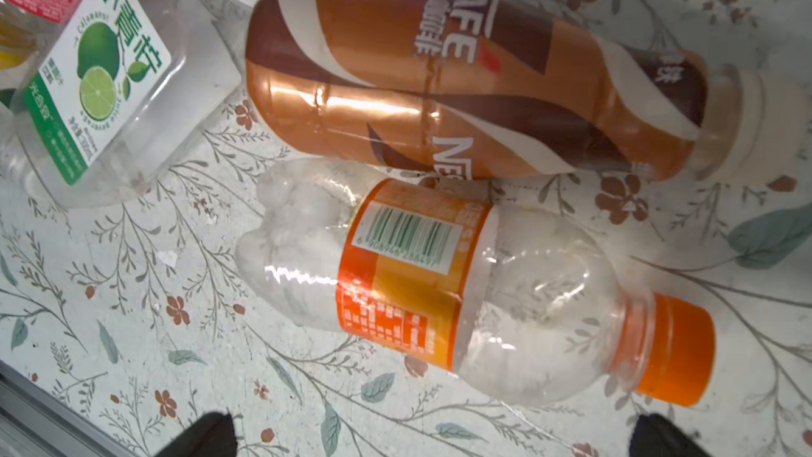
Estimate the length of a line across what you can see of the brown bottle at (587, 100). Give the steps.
Physical span ≈ 16.1 cm
Edge pixels: (245, 53), (805, 130)
Span in the image = √((805 - 245)² + (130 - 53)²) = 565 px
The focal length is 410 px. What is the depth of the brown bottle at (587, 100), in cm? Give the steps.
Depth = focal length · physical span / span in the image = 410 · 16.1 / 565 = 11.7 cm
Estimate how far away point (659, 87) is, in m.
0.115
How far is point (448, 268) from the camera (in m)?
0.123
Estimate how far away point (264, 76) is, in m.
0.125
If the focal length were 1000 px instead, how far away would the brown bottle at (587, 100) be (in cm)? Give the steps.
Depth = focal length · physical span / span in the image = 1000 · 16.1 / 565 = 28.5 cm
